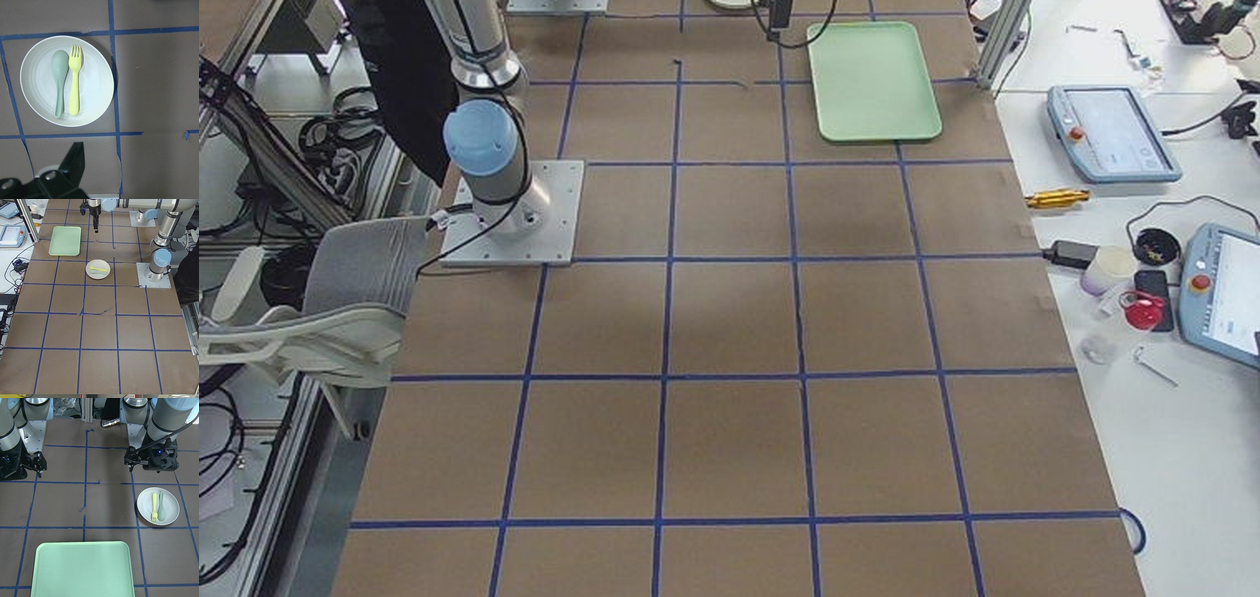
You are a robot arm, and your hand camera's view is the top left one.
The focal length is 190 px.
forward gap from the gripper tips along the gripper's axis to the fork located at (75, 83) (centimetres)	27
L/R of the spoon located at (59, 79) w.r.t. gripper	left
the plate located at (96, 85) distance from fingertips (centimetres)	30
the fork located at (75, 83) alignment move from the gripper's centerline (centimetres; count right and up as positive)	(-13, 2)
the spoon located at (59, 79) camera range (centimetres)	42
